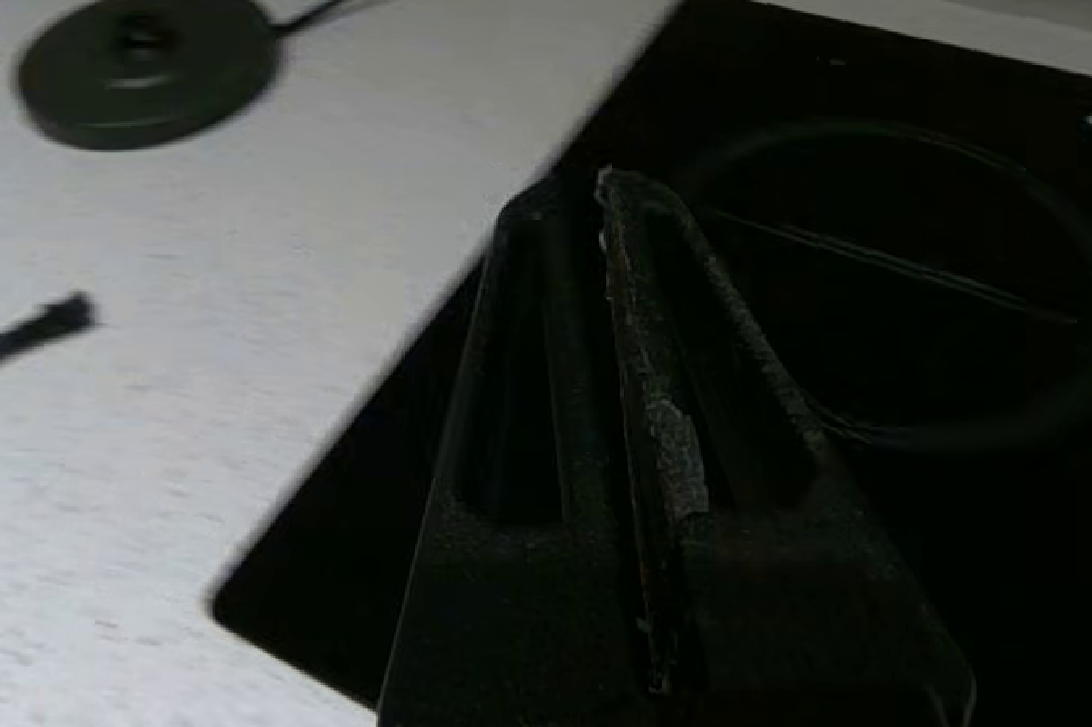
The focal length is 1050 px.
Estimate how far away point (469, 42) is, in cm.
57.1
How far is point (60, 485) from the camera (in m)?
0.38
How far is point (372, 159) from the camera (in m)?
0.50
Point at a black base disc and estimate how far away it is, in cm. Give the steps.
Location: (154, 60)
Edges: (23, 102), (273, 30)
Span in the image = √((273 - 23)² + (102 - 30)²) = 260 px
True span ≈ 13.0 cm
Distance from the camera = focal length · true span / span in the image = 1050 · 13.0 / 260 = 52.5 cm
